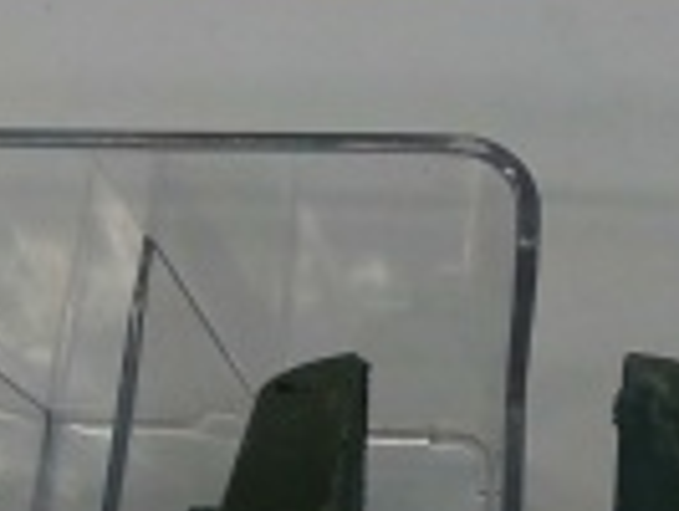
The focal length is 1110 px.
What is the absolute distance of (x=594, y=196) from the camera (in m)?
0.215

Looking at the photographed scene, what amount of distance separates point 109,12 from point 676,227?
127mm

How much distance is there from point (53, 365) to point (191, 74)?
0.222ft

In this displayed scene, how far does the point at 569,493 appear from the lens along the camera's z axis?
19.2 cm

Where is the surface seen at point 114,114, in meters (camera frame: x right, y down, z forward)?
(-0.046, -0.028, 0.236)

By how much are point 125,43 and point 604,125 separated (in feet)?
0.333

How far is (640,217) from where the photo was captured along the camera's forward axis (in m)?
0.213

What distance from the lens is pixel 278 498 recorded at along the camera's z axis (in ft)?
0.257

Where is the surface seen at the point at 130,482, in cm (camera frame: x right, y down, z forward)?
(-3.8, 4.2, 20.2)

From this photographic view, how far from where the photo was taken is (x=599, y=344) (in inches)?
8.01

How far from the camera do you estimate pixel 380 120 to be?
0.229 m

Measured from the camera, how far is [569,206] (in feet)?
0.706

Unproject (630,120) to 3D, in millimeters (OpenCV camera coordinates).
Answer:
(58, -26, 221)

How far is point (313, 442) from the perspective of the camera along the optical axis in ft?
0.288

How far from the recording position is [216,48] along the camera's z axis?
0.786 feet
